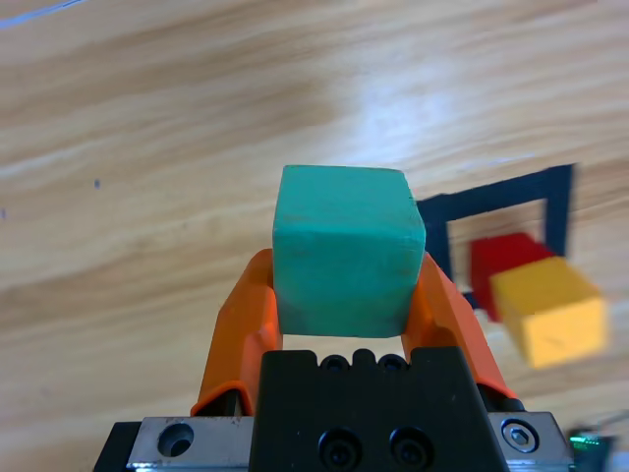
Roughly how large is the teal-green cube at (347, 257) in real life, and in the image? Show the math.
Real span ~ 5.3 cm
Endpoints: (345, 335), (351, 167)
Span in pixels = sqrt((351 - 345)**2 + (335 - 167)**2) = 168 px
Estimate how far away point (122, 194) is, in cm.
24.1
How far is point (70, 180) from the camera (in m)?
0.235
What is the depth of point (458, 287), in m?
0.284
